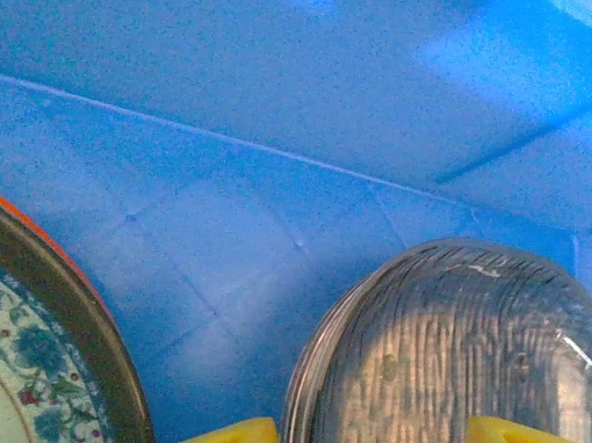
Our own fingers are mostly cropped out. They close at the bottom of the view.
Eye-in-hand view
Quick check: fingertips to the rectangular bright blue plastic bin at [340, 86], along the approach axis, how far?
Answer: Close to 5.2 centimeters.
